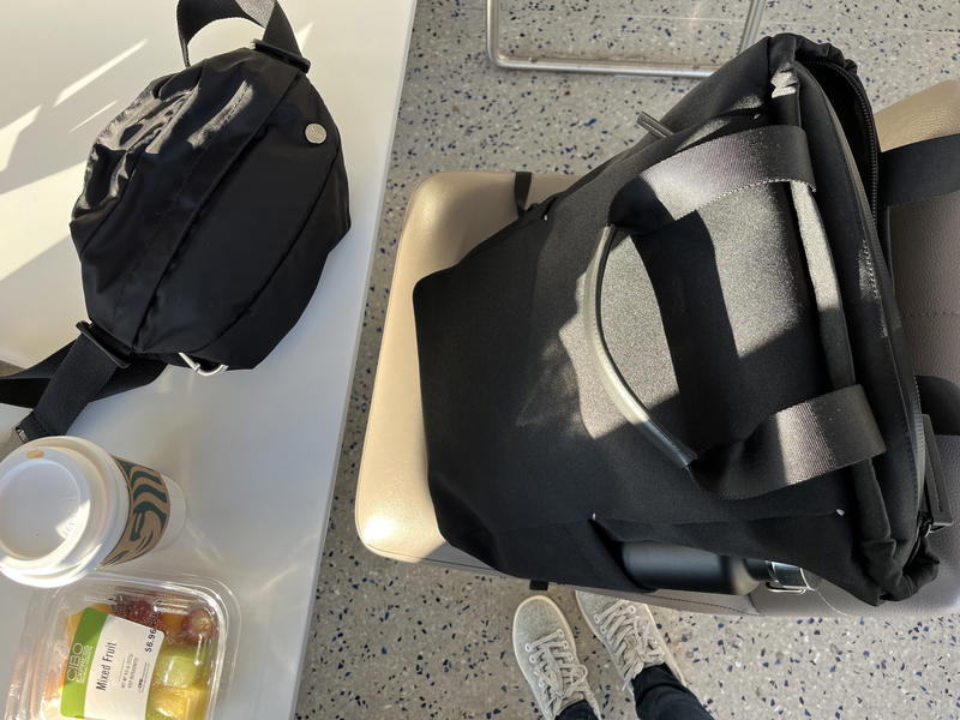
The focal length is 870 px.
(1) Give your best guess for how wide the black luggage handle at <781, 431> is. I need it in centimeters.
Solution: 24 centimeters
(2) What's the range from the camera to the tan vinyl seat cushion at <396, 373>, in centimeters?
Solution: 87 centimeters
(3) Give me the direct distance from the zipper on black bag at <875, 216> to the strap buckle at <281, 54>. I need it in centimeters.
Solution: 49 centimeters
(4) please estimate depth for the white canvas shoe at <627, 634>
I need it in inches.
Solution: 45 inches
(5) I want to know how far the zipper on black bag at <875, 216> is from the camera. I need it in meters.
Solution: 0.65 meters
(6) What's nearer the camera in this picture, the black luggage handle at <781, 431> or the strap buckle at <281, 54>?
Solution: the black luggage handle
